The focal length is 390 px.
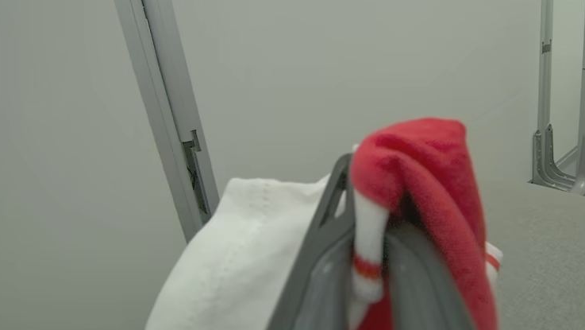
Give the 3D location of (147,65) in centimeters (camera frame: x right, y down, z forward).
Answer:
(-18.4, -12.9, 53.0)

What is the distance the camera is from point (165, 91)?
56.1 cm

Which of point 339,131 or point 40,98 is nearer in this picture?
point 40,98

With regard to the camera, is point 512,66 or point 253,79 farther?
point 512,66

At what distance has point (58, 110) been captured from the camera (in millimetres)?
498

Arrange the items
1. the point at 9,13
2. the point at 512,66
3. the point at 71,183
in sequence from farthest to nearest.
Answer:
the point at 512,66 → the point at 71,183 → the point at 9,13

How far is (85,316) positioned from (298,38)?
47.3 cm

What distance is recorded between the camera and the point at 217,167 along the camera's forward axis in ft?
2.04

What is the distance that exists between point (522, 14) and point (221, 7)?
789 mm

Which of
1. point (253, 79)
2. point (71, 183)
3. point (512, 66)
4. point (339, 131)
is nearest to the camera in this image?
point (71, 183)

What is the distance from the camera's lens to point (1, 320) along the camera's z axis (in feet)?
1.72

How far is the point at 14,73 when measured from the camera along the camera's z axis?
468 millimetres

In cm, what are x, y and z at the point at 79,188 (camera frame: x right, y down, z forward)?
(-25.2, 2.5, 53.2)

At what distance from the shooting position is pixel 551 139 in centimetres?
109.9

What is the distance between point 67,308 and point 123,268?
7.2 centimetres

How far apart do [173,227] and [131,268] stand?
69mm

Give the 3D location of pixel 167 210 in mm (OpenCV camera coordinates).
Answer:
(-169, 59, 593)

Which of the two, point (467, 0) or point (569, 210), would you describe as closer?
point (569, 210)

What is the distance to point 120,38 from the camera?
1.668ft

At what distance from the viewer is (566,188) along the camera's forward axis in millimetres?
990

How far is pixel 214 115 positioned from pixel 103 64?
0.15m

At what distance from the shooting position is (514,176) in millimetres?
1043

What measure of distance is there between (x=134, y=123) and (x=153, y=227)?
0.14 meters
